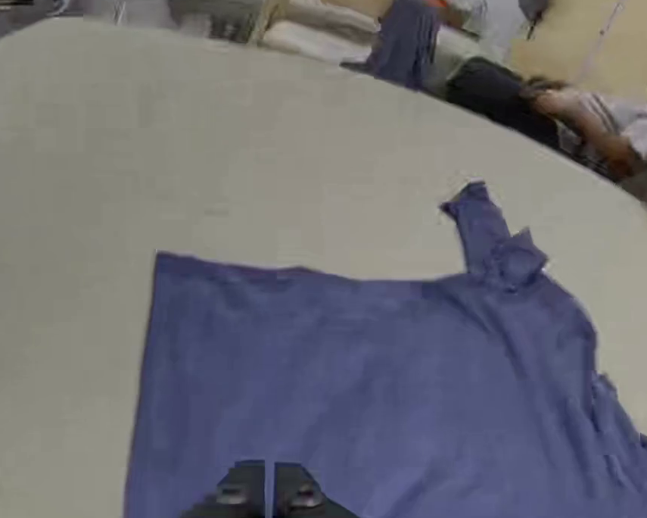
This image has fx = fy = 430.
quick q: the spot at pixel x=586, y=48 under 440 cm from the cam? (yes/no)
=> yes
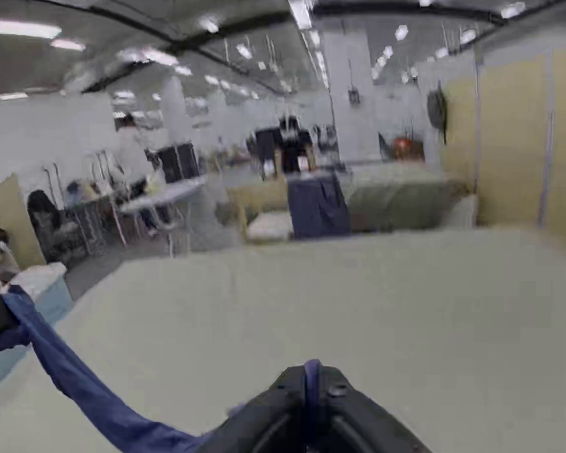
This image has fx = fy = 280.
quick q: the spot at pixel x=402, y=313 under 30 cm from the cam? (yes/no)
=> no
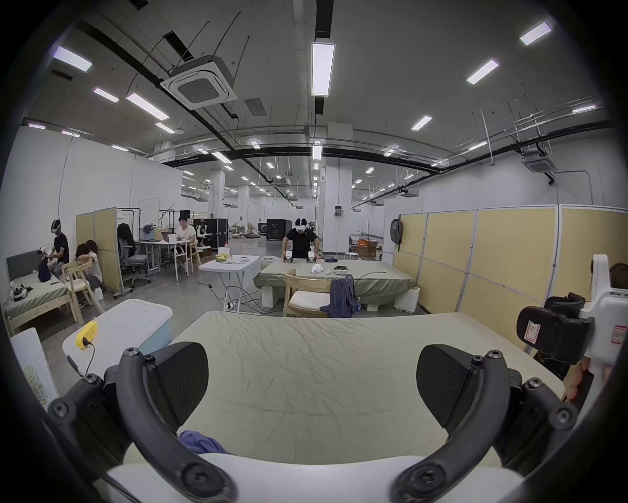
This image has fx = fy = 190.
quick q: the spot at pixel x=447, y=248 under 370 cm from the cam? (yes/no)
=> yes
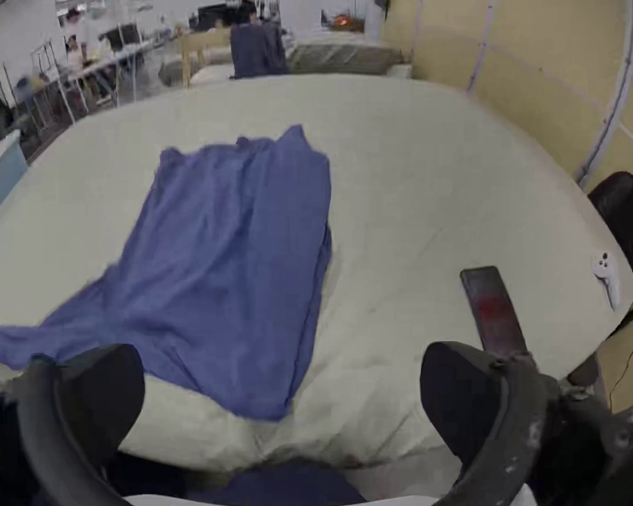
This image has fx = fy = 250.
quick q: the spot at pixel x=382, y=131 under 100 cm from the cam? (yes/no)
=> yes
